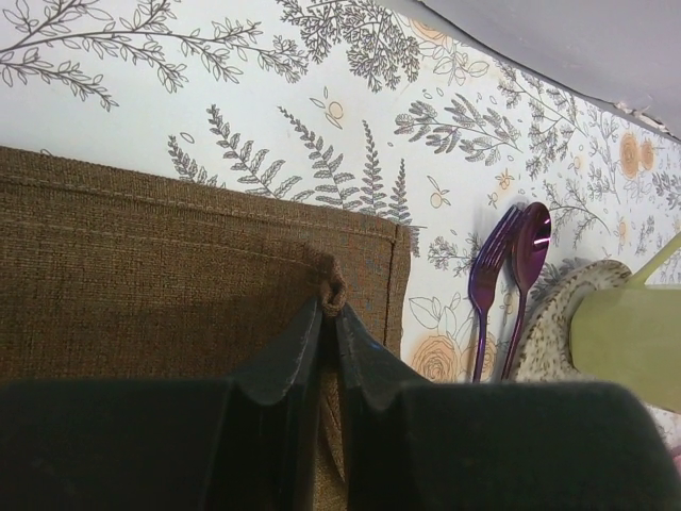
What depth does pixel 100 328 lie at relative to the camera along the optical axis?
13.0 cm

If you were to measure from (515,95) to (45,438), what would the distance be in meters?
0.292

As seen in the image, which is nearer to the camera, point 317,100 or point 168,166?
point 168,166

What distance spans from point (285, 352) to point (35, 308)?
0.081 meters

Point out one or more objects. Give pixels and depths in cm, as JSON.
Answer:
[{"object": "purple fork", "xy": [490, 277], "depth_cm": 24.2}, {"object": "cloth", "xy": [333, 285], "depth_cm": 16.7}]

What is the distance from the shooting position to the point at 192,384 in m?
0.035

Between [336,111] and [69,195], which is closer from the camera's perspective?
[69,195]

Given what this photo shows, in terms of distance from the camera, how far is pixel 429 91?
0.710ft

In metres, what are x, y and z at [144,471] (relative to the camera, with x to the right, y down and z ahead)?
(-0.013, 0.015, 0.030)

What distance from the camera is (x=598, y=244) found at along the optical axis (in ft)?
1.079

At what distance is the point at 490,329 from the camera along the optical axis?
0.247 meters

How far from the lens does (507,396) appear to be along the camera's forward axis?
33 mm

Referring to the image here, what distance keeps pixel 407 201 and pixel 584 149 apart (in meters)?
0.196

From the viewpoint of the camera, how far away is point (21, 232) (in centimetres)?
11.9

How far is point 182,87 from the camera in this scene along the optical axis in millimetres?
145

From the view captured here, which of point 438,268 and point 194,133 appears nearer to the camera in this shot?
point 194,133

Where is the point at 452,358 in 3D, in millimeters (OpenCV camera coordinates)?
(66, 54, 229)

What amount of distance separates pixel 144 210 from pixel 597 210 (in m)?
0.332
